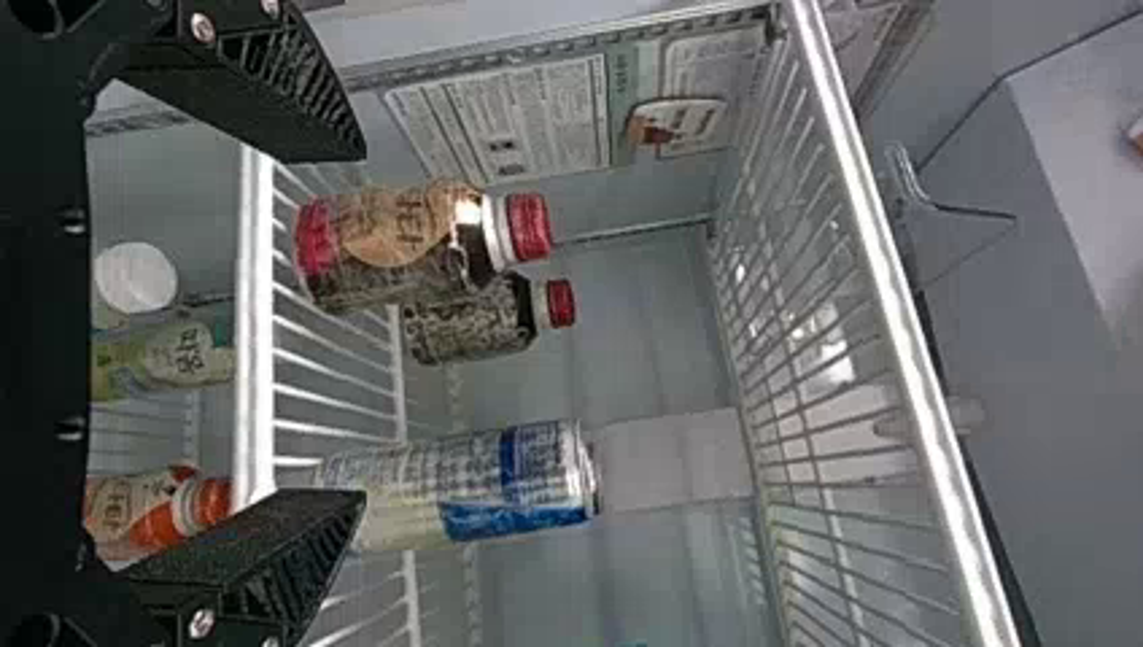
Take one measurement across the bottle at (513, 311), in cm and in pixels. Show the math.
Actual size: about 12.9 cm
Edge pixels: (408, 346), (572, 293)
Size in pixels = sqrt((572 - 408)^2 + (346 - 293)^2) = 172 px
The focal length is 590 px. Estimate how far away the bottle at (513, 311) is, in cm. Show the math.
Depth = focal length * actual size / size in pixels = 590 * 12.9 / 172 = 44.2 cm
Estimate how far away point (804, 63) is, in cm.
28.0
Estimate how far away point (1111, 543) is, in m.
0.392
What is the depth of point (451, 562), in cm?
51.0
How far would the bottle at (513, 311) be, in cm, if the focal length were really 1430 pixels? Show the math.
Depth = focal length * actual size / size in pixels = 1430 * 12.9 / 172 = 107.2 cm
